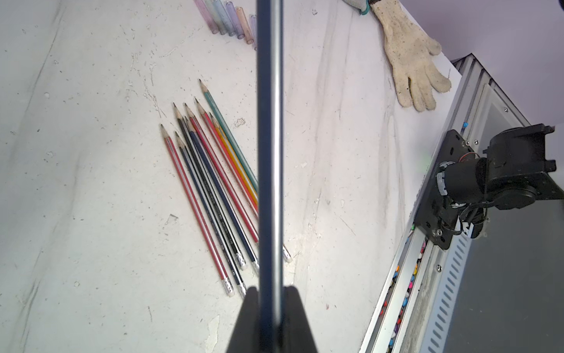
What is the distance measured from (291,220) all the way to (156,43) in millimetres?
253

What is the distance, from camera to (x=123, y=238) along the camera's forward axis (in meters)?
0.250

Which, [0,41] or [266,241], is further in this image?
[0,41]

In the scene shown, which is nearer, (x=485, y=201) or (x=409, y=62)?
(x=485, y=201)

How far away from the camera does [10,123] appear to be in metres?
0.224

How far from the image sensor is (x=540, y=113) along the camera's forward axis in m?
0.618

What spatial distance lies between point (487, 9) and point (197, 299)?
2.240 ft

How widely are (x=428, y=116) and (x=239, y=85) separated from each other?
1.161 ft

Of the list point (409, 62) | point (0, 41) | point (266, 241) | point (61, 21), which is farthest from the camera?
point (409, 62)

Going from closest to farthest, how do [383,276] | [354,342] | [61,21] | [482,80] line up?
1. [61,21]
2. [354,342]
3. [383,276]
4. [482,80]

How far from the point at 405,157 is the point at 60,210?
45.2 cm

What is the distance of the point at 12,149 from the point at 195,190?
16.0cm

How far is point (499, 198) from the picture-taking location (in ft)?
1.142

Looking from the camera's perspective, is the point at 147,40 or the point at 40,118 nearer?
the point at 40,118

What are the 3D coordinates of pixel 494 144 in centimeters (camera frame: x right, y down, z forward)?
(28.6, -4.1, 35.7)

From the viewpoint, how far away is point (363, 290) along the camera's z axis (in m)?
0.357

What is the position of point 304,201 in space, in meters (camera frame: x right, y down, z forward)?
(0.028, 0.028, 0.340)

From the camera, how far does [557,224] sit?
0.591 meters

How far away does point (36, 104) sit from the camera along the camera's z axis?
23.4cm

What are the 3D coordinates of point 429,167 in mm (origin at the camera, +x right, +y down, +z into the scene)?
(252, -16, 453)

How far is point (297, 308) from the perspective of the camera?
8.5 centimetres

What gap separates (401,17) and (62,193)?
0.565 meters

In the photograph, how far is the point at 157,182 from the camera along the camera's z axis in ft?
0.884
